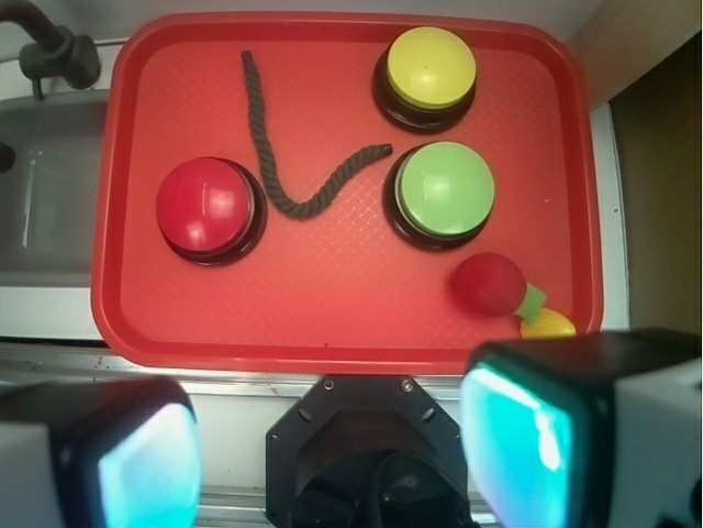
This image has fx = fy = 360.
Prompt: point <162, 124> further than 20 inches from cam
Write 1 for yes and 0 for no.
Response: 0

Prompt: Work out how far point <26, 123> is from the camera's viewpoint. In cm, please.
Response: Somewhere near 30.3 centimetres.

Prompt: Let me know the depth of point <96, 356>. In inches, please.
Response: The depth is 11.2 inches.

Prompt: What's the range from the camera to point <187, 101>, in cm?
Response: It's roughly 30.4 centimetres from the lens.

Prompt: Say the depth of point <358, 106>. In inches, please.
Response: I'd say 12.0 inches.

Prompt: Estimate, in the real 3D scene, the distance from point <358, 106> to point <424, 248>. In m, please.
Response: ~0.133 metres

